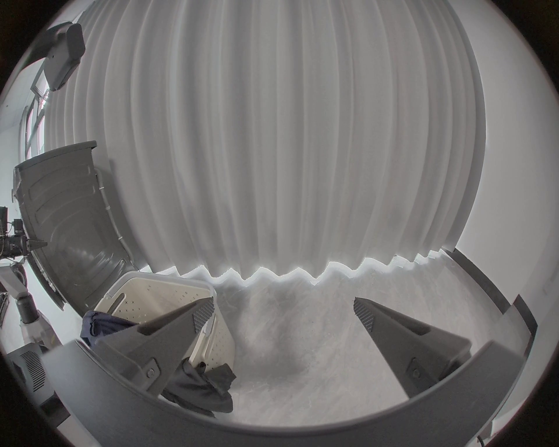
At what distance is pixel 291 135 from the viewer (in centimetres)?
49.9

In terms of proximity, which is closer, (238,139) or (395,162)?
(238,139)

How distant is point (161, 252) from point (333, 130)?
3.578 feet

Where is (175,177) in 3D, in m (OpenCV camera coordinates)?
(-0.492, -0.216, 0.616)

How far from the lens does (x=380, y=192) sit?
587 mm

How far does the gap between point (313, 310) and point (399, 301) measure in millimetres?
465

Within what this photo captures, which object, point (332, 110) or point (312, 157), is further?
point (312, 157)

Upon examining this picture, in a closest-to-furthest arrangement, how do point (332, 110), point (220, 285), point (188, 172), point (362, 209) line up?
point (332, 110) < point (188, 172) < point (362, 209) < point (220, 285)

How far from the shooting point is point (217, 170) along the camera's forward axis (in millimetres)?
580

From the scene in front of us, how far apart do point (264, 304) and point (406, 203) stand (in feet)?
2.848

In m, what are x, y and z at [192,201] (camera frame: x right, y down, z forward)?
(-0.365, -0.091, 0.577)

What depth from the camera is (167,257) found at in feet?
2.669

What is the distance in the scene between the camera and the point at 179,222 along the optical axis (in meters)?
0.705

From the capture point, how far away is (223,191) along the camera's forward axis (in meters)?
0.611

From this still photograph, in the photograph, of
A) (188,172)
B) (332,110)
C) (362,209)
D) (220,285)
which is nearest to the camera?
(332,110)

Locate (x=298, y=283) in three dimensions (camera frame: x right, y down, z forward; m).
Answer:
(0.103, 0.323, 0.788)

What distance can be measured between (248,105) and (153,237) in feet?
2.760

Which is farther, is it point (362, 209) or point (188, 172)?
point (362, 209)

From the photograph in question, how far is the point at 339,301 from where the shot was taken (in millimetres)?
663

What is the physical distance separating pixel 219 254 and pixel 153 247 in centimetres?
43.6

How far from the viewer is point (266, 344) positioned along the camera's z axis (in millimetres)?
496

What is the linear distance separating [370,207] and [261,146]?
543 mm

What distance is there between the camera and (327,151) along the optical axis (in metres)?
0.518
